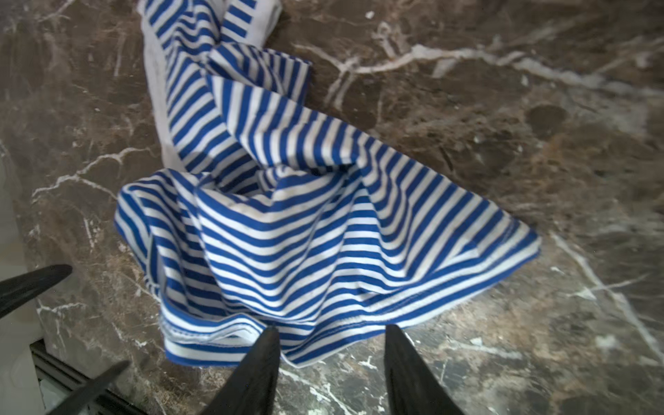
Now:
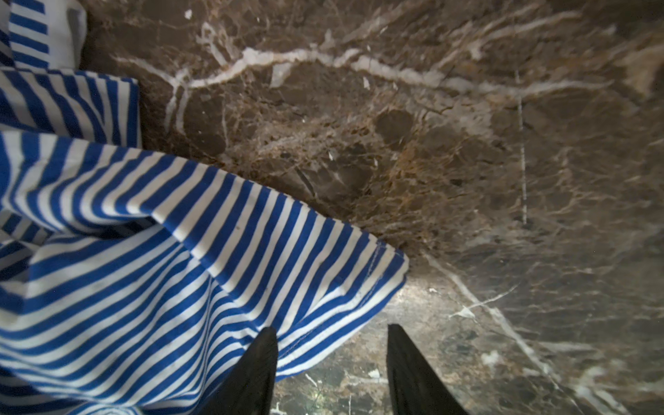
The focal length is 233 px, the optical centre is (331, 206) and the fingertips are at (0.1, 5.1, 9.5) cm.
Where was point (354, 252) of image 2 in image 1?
[489, 223]
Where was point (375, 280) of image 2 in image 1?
[508, 249]
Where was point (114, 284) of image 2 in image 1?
[310, 209]
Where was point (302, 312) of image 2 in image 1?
[434, 266]
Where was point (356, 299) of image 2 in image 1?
[486, 263]
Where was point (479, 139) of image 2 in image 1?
[631, 136]
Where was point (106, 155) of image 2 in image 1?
[305, 114]
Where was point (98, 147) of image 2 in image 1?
[300, 108]
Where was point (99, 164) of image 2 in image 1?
[302, 120]
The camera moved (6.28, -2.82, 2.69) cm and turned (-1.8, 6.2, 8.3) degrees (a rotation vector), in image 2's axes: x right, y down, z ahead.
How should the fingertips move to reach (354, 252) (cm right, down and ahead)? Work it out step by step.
Match in image 1: (489, 223)
Lens distortion: small
Without the rotation = (489, 223) rotated by (1.8, -6.2, -8.3) degrees = (455, 195)
Disparity in x = 455 - 354 = 101 px
Pixels from centre = 455 - 331 = 124 px
Depth = (focal length * move right - pixels from centre * move ahead) / disparity = (233 * 6.28 - 124 * 2.69) / 101 = (1463.24 - 333.56) / 101 = 1129.68 / 101 = 11.2 cm
Right of the camera = (x - centre x) * depth / focal length = (354 - 331) * 11.2 / 233 = 1.1 cm
Down from the camera = (y - centre y) * depth / focal length = (252 - 206) * 11.2 / 233 = 2.2 cm
Offset = (right, down, depth) - fingertips = (1.1, 2.2, 11.2) - (0.1, 5.1, 9.5) = (1.0, -2.9, 1.7) cm
Is that point where the fingertips would close? no
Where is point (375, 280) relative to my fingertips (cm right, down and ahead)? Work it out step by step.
Match in image 1: (508, 249)
Lens distortion: small
Without the rotation = (508, 249) rotated by (1.8, -6.2, -8.3) degrees = (474, 216)
Disparity in x = 474 - 375 = 99 px
Pixels from centre = 474 - 331 = 143 px
Depth = (focal length * move right - pixels from centre * move ahead) / disparity = (233 * 6.28 - 143 * 2.69) / 99 = (1463.24 - 384.67) / 99 = 1078.57 / 99 = 10.9 cm
Right of the camera ~ 2.1 cm
Down from the camera ~ 3.3 cm
Offset = (right, down, depth) - fingertips = (2.1, 3.3, 10.9) - (0.1, 5.1, 9.5) = (2.0, -1.8, 1.4) cm
Is that point where the fingertips would close? no
